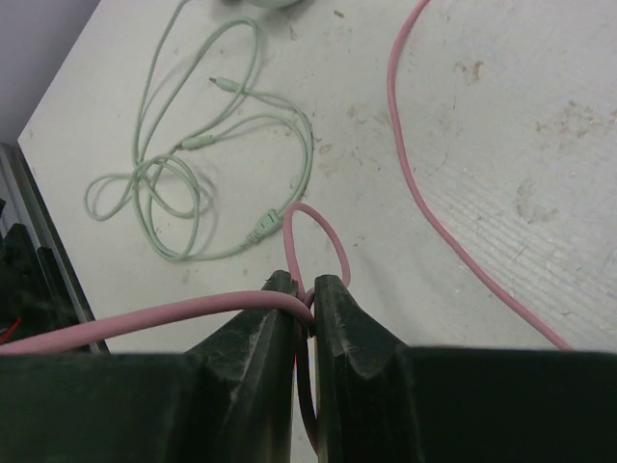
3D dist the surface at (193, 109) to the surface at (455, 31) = 239 millimetres
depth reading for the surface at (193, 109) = 392 millimetres
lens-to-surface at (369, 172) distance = 274 millimetres
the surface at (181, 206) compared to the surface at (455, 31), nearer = the surface at (455, 31)
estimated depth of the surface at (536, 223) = 213 millimetres
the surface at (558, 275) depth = 203 millimetres
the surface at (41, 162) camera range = 540 millimetres
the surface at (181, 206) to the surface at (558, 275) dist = 291 millimetres
